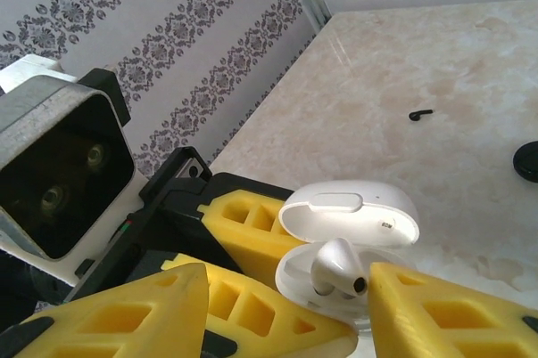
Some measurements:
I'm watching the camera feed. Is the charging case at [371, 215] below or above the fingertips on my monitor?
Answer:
above
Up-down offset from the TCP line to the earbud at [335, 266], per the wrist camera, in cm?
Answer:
up by 0.6
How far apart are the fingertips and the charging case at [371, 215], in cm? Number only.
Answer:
3.0
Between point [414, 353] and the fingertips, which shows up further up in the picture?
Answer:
the fingertips
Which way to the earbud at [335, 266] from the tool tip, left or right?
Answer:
right
